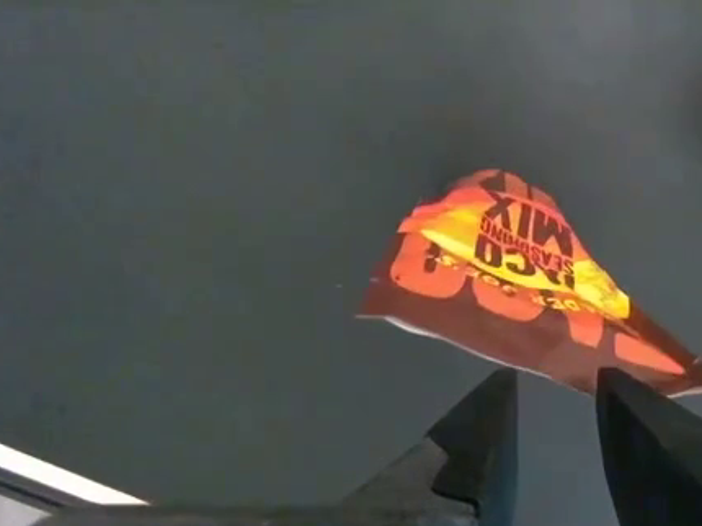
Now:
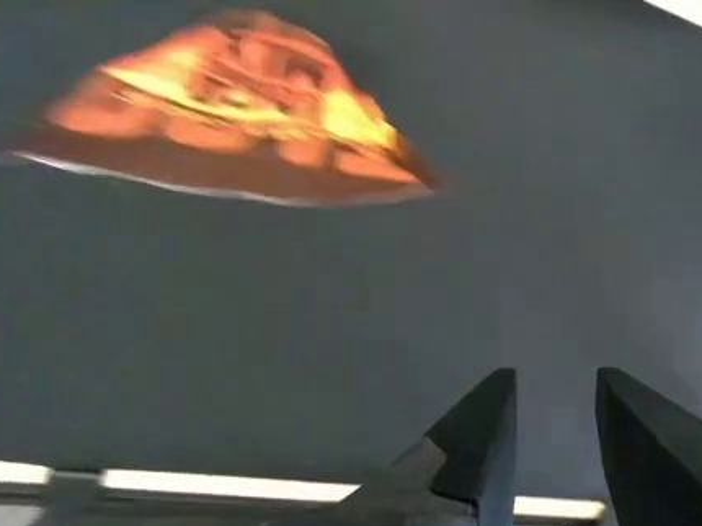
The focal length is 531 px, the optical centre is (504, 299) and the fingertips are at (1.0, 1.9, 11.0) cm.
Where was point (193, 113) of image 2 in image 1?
[488, 277]
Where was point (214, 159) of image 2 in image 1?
[512, 327]
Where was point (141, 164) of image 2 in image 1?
[463, 331]
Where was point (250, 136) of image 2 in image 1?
[534, 304]
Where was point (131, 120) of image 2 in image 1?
[449, 282]
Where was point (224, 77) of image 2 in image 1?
[500, 240]
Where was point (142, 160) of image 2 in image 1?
[464, 327]
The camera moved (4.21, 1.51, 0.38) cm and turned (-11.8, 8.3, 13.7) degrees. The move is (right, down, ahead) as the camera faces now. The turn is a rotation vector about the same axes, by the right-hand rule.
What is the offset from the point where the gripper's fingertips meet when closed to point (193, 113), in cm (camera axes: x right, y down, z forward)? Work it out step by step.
In image 1: (488, 277)
Lens distortion: small
Without the rotation = (488, 277) rotated by (11.8, -8.3, -13.7) degrees = (390, 179)
Parallax in x = 390 - 193 = 197 px
Pixels from centre = 390 - 504 = -114 px
Depth = (focal length · move right - pixels from centre · move ahead) / parallax = (531 · 4.21 - (-114) · 0.38) / 197 = (2235.51 - (-43.32)) / 197 = 2278.83 / 197 = 11.6 cm
Right of the camera = (x - centre x) · depth / focal length = (193 - 504) · 11.6 / 531 = -6.8 cm
Down from the camera = (y - centre y) · depth / focal length = (113 - 299) · 11.6 / 531 = -4.1 cm
From the fingertips = (right, down, depth) - fingertips = (-6.8, -4.1, 11.6) - (1.0, 1.9, 11.0) = (-7.8, -6.0, 0.6) cm
Is that point where the fingertips would close? no
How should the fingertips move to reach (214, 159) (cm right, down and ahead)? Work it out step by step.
In image 1: (512, 327)
Lens distortion: small
Without the rotation = (512, 327) rotated by (11.8, -8.3, -13.7) degrees = (428, 224)
Parallax in x = 428 - 214 = 214 px
Pixels from centre = 428 - 504 = -76 px
Depth = (focal length · move right - pixels from centre · move ahead) / parallax = (531 · 4.21 - (-76) · 0.38) / 214 = (2235.51 - (-28.88)) / 214 = 2264.39 / 214 = 10.6 cm
Right of the camera = (x - centre x) · depth / focal length = (214 - 504) · 10.6 / 531 = -5.8 cm
Down from the camera = (y - centre y) · depth / focal length = (159 - 299) · 10.6 / 531 = -2.8 cm
From the fingertips = (right, down, depth) - fingertips = (-5.8, -2.8, 10.6) - (1.0, 1.9, 11.0) = (-6.8, -4.7, -0.4) cm
Is that point where the fingertips would close? no
